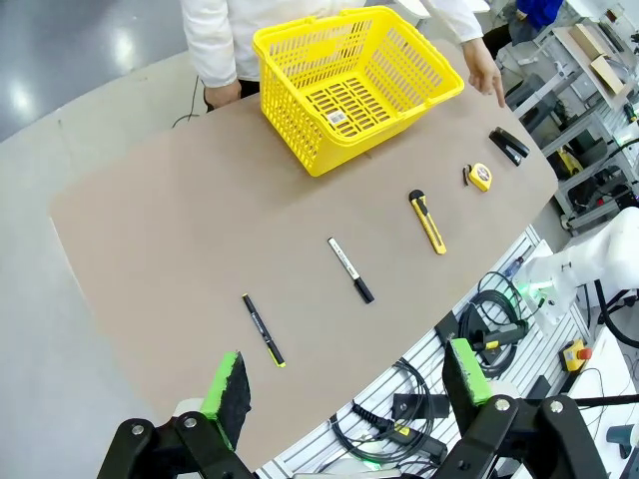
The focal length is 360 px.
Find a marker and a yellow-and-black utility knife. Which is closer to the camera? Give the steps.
Marker: pixel (360, 284), depth ≈ 63.9 cm
Yellow-and-black utility knife: pixel (417, 200), depth ≈ 72.7 cm
Depths: 63.9 < 72.7
Closer to the camera: marker
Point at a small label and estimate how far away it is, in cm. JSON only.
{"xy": [340, 117], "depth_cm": 74.0}
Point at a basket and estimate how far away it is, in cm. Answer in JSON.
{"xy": [349, 79], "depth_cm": 78.7}
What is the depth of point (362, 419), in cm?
70.3
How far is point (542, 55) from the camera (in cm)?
309.5
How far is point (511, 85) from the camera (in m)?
2.61
